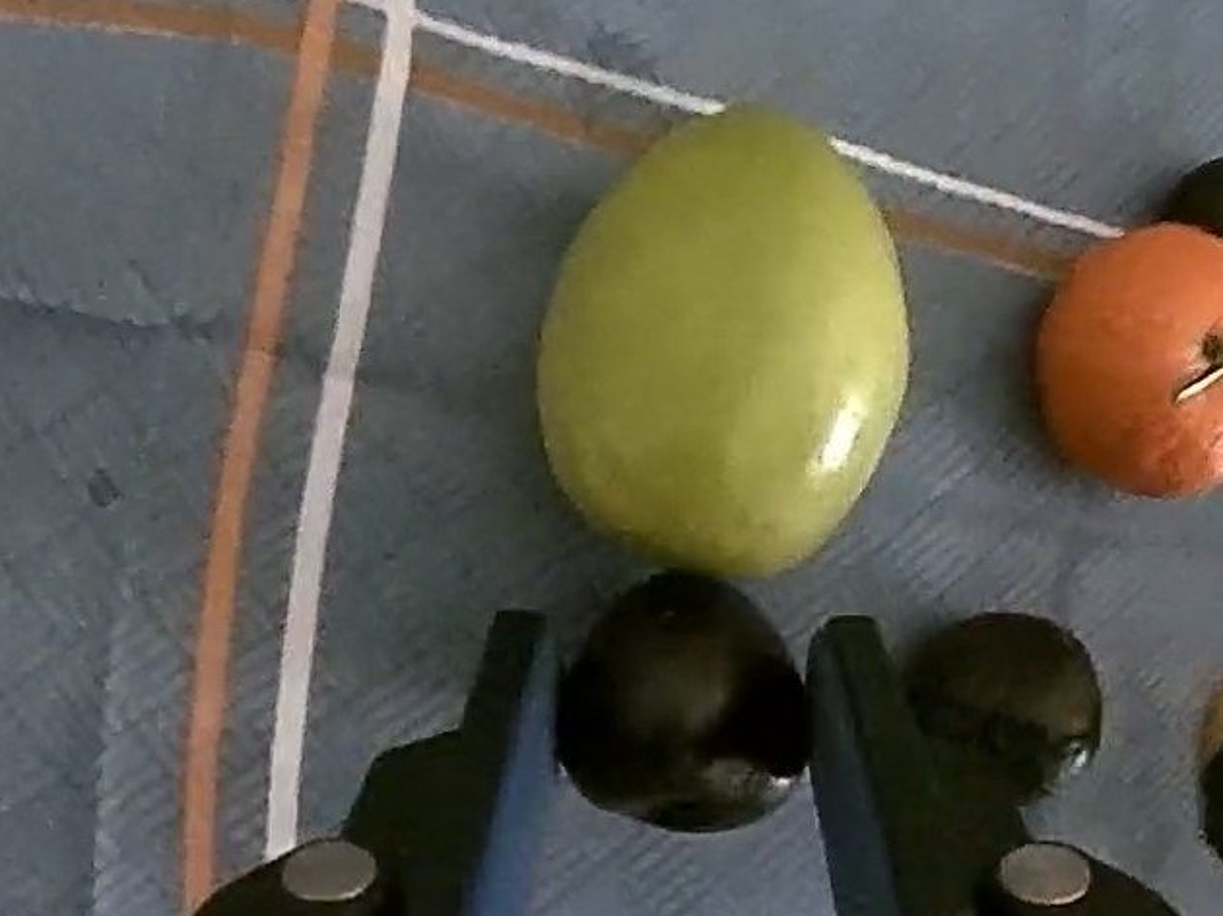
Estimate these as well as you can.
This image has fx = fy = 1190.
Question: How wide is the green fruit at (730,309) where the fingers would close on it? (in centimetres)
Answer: 3.8

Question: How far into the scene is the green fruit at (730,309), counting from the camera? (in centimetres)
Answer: 11.7

